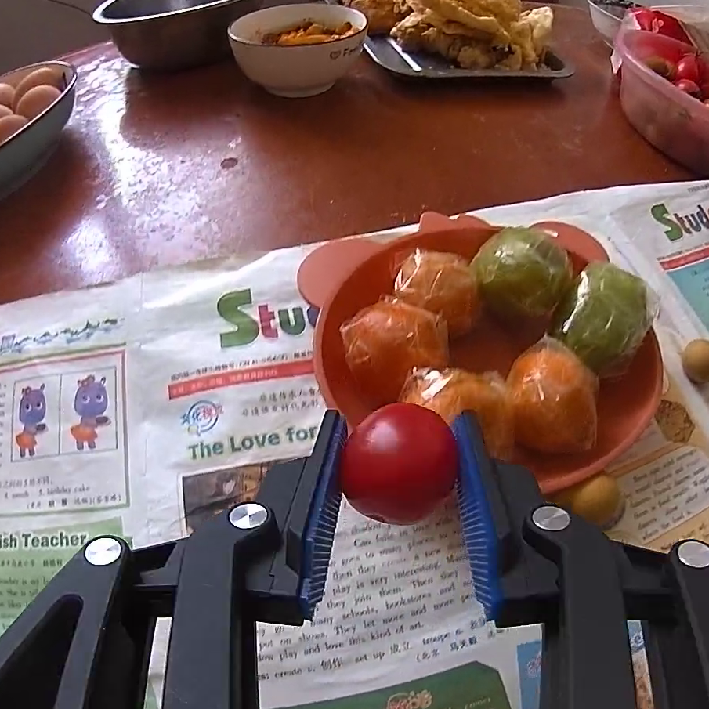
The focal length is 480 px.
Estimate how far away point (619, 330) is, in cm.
18.9
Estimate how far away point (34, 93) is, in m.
0.268
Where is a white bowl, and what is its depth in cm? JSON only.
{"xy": [290, 71], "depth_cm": 32.5}
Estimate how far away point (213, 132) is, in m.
0.325
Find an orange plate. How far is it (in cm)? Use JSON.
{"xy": [342, 276], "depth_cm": 21.1}
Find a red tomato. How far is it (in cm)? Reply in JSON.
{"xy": [399, 461], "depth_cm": 10.3}
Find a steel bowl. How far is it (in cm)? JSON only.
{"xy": [172, 22], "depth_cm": 32.6}
